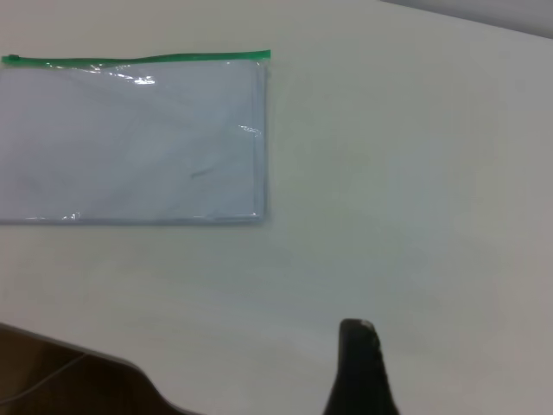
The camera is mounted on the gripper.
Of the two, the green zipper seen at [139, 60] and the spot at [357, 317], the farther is the green zipper seen at [139, 60].
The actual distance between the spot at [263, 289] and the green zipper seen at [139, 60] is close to 33cm.
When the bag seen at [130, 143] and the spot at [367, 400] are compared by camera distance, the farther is the bag seen at [130, 143].
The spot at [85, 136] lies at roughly 58cm from the camera.
